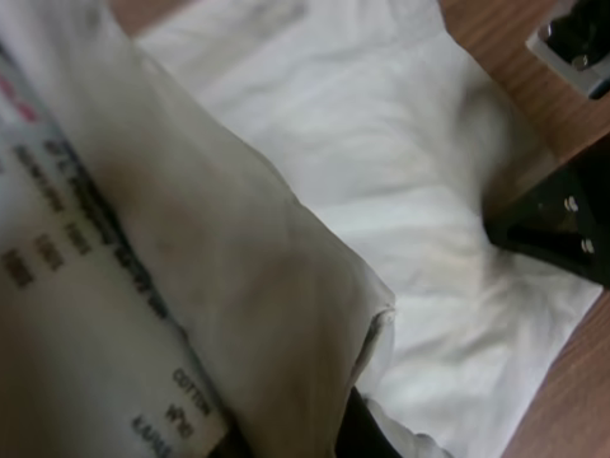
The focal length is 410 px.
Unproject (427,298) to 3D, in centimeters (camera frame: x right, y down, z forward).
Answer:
(7.1, 4.0, 23.9)

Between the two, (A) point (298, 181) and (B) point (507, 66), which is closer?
(A) point (298, 181)

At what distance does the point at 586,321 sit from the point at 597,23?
0.616 feet

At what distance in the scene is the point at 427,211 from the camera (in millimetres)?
244

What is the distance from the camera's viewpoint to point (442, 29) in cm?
25.4

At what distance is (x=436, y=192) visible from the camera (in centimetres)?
24.7

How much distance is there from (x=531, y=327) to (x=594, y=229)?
0.10m

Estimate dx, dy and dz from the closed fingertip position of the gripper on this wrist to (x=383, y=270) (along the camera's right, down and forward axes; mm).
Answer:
(45, -10, 141)

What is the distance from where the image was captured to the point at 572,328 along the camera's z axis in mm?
257

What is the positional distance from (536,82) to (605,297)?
0.479ft

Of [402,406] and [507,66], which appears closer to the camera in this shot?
[402,406]

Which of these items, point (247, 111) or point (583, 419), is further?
point (583, 419)

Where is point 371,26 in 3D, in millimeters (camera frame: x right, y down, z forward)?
(40, -121, 246)

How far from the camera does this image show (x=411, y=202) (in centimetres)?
24.3

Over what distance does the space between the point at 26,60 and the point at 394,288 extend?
20.7cm

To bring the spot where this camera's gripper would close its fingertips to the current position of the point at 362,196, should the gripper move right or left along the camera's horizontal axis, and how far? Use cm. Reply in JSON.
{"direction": "right", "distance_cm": 3.4}

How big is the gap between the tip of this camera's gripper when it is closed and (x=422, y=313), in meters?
0.16

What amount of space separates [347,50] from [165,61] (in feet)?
0.34

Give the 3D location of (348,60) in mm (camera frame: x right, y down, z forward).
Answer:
(26, -99, 242)

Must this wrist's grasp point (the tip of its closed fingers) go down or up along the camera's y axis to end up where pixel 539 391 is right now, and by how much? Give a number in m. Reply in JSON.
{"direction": "down", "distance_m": 0.066}

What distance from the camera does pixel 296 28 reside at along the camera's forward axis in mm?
238

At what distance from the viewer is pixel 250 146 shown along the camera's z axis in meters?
0.23

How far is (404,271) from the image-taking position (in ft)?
0.78

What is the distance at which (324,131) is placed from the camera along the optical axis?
0.779 ft

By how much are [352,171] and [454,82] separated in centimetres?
8.8
